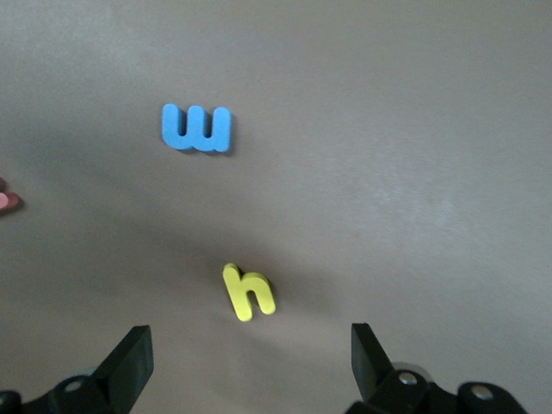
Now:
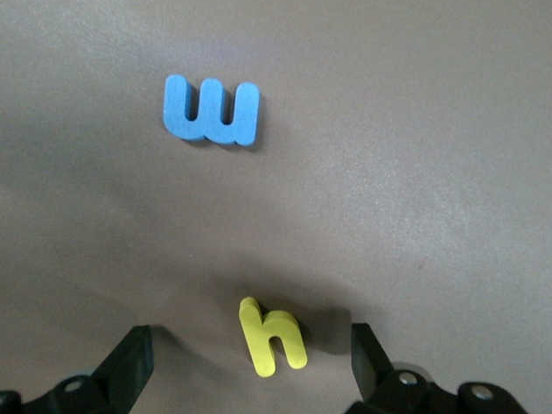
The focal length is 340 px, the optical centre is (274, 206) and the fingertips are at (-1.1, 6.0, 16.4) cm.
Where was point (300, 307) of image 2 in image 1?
[269, 268]
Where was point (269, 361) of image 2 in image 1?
[247, 309]
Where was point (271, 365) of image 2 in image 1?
[249, 312]
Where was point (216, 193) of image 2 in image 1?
[203, 187]
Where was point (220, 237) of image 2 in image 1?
[206, 219]
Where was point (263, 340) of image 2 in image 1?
[241, 294]
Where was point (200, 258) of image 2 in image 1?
[192, 234]
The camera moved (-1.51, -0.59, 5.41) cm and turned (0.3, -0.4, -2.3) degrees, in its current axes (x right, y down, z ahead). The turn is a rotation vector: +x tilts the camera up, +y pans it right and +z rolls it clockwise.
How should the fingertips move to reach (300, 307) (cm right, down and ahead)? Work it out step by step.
In image 1: (269, 268)
Lens distortion: small
Corrected for the turn = (269, 268) rotated by (-0.3, 0.4, 2.3) degrees = (269, 270)
Shift in y = 270 − 307 = -37 px
Pixels from centre = 270 − 206 = 64 px
Depth = (focal length × move down − pixels from centre × move ahead) / shift = (340 × (-0.59) − 64 × 5.41) / (-37) = (-200.6 − 346.24) / (-37) = -546.84 / (-37) = 14.8 cm
Right of the camera = (x − centre x) × depth / focal length = (300 − 274) × 14.8 / 340 = 1.1 cm
Down from the camera = (y − centre y) × depth / focal length = (307 − 206) × 14.8 / 340 = 4.4 cm
Offset = (right, down, depth) − fingertips = (1.1, 4.4, 14.8) − (-1.1, 6.0, 16.4) = (2.2, -1.6, -1.6) cm
Between the fingers? maybe
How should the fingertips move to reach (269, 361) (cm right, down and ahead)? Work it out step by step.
In image 1: (247, 309)
Lens distortion: small
Corrected for the turn = (247, 309) rotated by (-0.3, 0.4, 2.3) degrees = (245, 310)
Shift in y = 310 − 361 = -51 px
Pixels from centre = 310 − 206 = 104 px
Depth = (focal length × move down − pixels from centre × move ahead) / shift = (340 × (-0.59) − 104 × 5.41) / (-51) = (-200.6 − 562.64) / (-51) = -763.24 / (-51) = 15.0 cm
Right of the camera = (x − centre x) × depth / focal length = (269 − 274) × 15.0 / 340 = -0.2 cm
Down from the camera = (y − centre y) × depth / focal length = (361 − 206) × 15.0 / 340 = 6.8 cm
Offset = (right, down, depth) − fingertips = (-0.2, 6.8, 15.0) − (-1.1, 6.0, 16.4) = (0.9, 0.8, -1.4) cm
Between the fingers? yes
